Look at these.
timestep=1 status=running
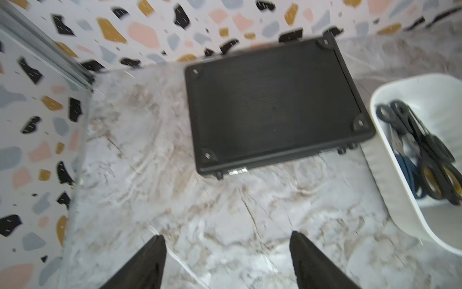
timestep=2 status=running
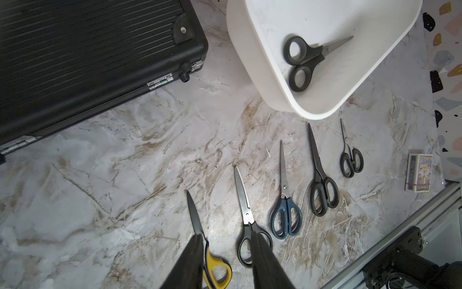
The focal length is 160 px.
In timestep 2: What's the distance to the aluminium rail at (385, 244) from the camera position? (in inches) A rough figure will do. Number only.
15
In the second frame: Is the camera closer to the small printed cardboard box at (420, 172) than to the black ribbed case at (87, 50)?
nope
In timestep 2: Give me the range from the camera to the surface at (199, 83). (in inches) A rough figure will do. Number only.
10
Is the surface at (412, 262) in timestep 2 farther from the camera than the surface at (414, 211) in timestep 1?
yep
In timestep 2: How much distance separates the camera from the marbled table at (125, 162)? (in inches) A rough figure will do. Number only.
9
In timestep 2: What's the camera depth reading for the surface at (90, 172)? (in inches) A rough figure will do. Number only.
8
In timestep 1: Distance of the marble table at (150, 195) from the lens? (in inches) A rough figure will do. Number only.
12
